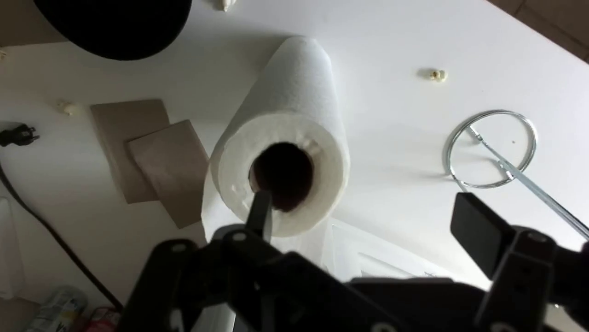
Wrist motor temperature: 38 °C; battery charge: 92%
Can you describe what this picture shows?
A black gripper reaches over a white surface holding a roll of paper towels, two flat brown pieces, a metal ring with a rod, a black cable and part of a dark round object.
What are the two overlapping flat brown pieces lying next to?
A roll of white paper towels
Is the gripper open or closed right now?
The gripper is open, with its two fingers spread well apart.
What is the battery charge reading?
92%
what depth is the thin metal holder seen at <534, 184> at
Reply in plain English.
The camera is 0.386 m from the thin metal holder seen at <534, 184>.
Pixel <481, 120> is how far from the camera? Reply in plain English.
Close to 0.472 m.
